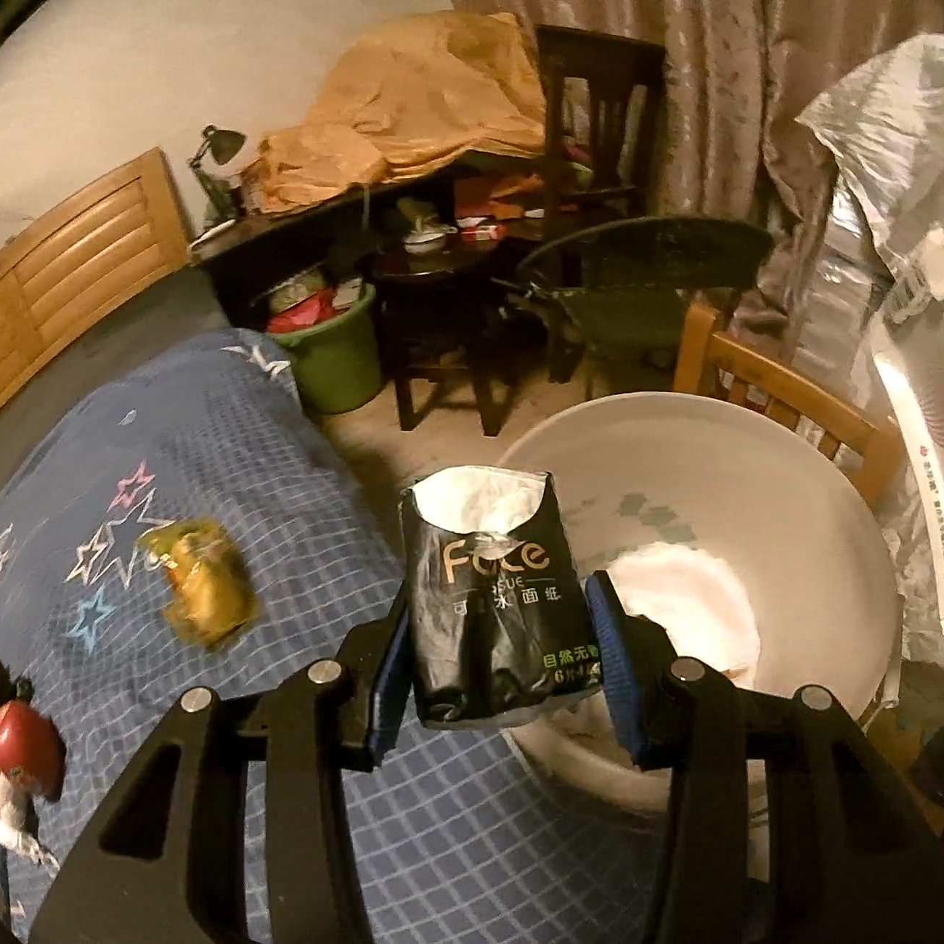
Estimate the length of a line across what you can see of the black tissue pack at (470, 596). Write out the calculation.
Physical size ≈ 4.2 cm
Endpoints: (408, 602), (580, 588)
Apparent size = sqrt((580 - 408)^2 + (602 - 588)^2) = 173 px
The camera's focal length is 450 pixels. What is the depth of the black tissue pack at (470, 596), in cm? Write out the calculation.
Depth = focal length * physical size / apparent size = 450 * 4.2 / 173 = 10.9 cm
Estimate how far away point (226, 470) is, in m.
0.335
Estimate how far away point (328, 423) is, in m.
1.255
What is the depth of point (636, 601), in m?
0.387
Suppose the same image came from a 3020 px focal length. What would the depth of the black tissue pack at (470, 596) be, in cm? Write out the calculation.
Depth = focal length * physical size / apparent size = 3020 * 4.2 / 173 = 73.3 cm
